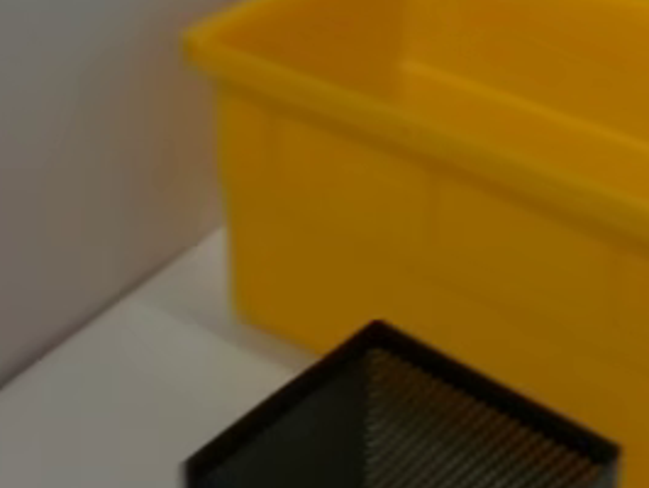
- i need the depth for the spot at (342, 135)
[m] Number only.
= 0.467
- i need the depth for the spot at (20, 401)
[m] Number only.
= 0.519
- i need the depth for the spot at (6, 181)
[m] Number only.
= 0.490
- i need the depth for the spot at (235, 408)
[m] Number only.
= 0.518
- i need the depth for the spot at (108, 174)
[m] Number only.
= 0.534
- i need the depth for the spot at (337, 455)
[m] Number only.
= 0.386
